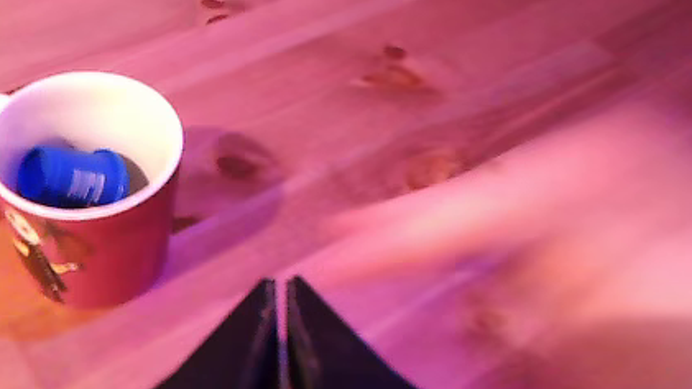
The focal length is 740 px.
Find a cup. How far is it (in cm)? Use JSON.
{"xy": [97, 255], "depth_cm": 30.5}
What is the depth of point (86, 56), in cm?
46.4
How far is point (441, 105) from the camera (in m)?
0.46
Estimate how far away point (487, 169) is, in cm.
42.7
